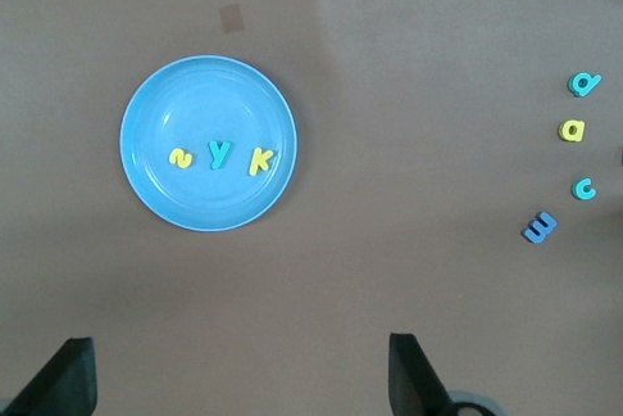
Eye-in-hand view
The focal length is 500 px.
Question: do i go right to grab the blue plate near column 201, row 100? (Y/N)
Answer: N

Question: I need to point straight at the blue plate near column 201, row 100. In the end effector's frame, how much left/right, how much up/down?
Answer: left 76 millimeters and up 91 millimeters

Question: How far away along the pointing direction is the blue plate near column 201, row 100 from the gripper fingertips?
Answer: 418 millimeters

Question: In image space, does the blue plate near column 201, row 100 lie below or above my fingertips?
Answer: above

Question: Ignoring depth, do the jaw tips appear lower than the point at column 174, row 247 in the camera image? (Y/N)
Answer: Y

